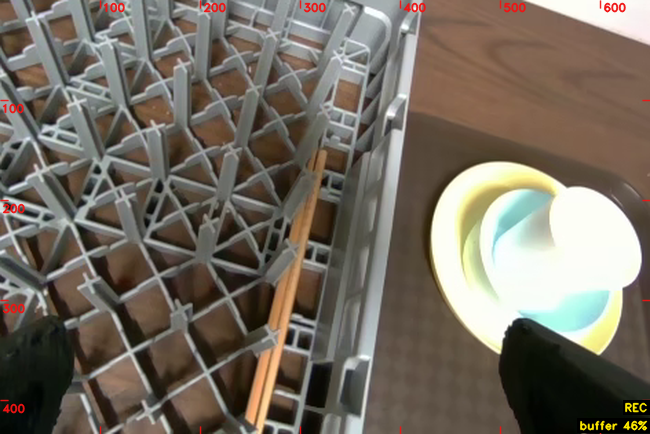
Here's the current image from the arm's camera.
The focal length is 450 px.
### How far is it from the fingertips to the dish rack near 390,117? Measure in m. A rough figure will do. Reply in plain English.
0.27 metres from the fingertips.

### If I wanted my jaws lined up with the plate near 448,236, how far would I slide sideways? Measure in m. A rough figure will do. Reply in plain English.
About 0.14 metres to the right, I think.

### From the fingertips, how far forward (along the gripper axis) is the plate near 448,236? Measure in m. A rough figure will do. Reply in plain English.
Looks like 0.26 metres.

